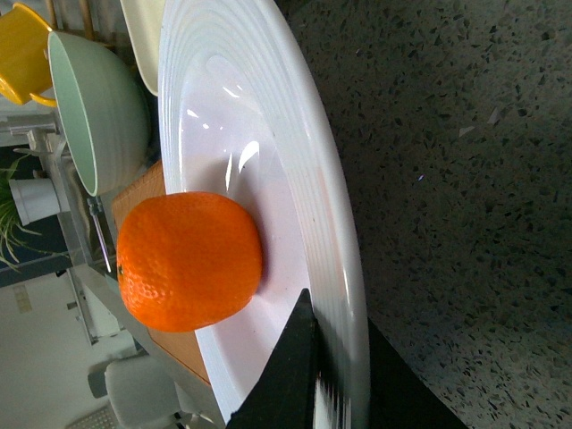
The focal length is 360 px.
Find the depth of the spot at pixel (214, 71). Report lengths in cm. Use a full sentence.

The distance from the camera to the spot at pixel (214, 71) is 14.9 cm.

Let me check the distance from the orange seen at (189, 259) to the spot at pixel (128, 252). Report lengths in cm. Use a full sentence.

The Euclidean distance from the orange seen at (189, 259) to the spot at pixel (128, 252) measures 2.5 cm.

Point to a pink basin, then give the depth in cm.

I can't see the pink basin here.

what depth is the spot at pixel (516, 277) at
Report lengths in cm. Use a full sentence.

Relative to the camera, the spot at pixel (516, 277) sits at a depth of 10.4 cm.

